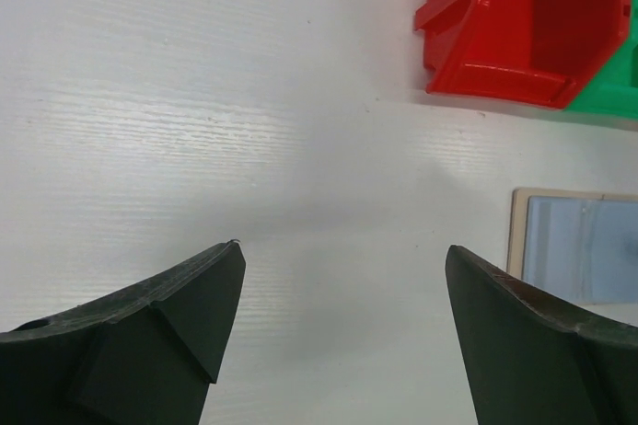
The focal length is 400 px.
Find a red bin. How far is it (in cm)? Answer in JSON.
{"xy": [524, 38], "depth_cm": 32.4}
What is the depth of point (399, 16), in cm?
28.7
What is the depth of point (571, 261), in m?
0.350
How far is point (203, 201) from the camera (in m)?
0.250
